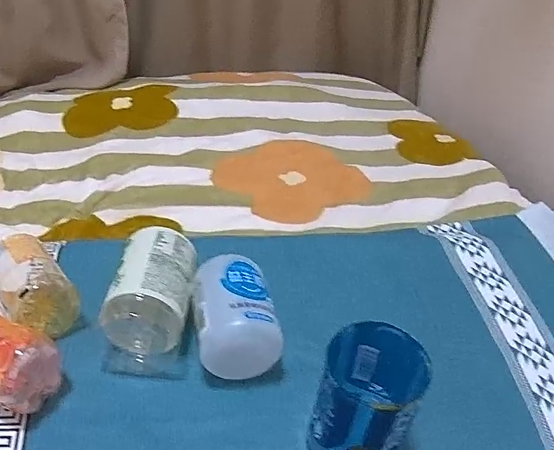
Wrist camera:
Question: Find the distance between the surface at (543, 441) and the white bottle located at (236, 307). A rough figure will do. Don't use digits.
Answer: Two hundred sixty-three millimetres.

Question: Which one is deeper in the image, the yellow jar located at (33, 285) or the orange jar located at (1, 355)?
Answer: The yellow jar.

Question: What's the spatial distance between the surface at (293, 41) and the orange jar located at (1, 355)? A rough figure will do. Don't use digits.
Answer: One thousand three hundred forty-two millimetres.

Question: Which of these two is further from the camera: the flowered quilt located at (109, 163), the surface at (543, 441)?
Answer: The flowered quilt located at (109, 163).

